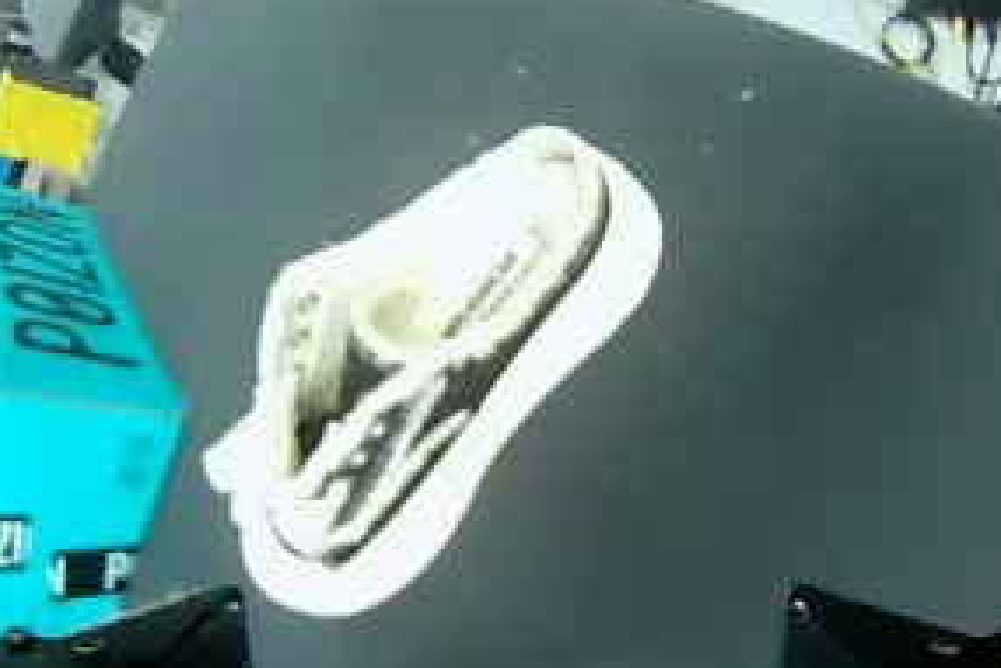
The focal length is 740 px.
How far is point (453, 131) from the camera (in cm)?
38.0
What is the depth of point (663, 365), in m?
0.286
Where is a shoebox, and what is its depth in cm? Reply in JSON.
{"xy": [43, 396], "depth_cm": 40.6}
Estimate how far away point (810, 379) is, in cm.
25.0
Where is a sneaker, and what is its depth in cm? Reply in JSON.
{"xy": [432, 368], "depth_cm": 24.6}
